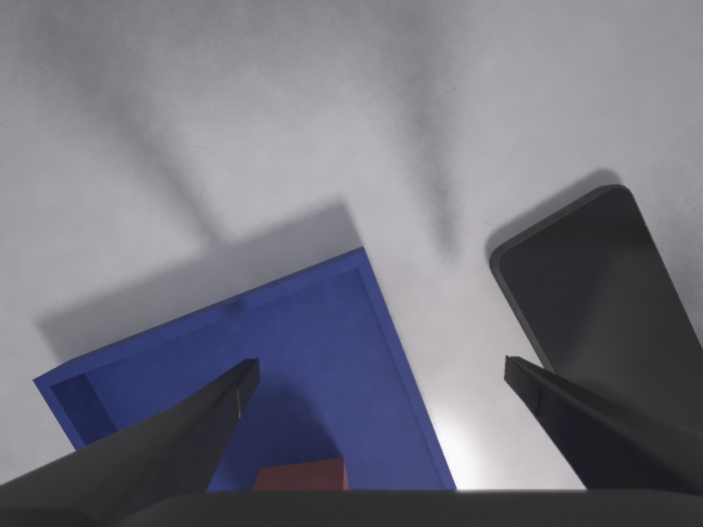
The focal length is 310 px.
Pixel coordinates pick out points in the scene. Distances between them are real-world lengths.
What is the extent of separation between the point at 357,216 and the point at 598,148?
125 millimetres

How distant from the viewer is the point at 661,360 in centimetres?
16.6

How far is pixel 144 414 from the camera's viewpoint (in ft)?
0.571

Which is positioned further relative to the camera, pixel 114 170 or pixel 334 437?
pixel 334 437

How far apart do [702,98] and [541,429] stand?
0.191m

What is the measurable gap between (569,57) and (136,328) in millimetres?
260

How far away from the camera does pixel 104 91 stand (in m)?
0.149

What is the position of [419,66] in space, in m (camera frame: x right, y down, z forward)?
(0.033, -0.094, 0.148)

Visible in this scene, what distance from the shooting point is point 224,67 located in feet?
0.484

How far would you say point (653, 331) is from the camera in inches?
6.42

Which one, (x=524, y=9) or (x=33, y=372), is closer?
(x=524, y=9)

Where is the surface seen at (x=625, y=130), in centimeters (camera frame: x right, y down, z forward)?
(13.6, -6.6, 15.4)

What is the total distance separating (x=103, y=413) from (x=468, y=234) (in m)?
0.222

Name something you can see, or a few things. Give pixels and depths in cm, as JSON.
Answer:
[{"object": "phone", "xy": [604, 306], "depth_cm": 16.1}]

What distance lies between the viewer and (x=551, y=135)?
15.4 centimetres

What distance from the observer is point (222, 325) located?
16.6 centimetres

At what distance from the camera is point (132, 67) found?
147mm
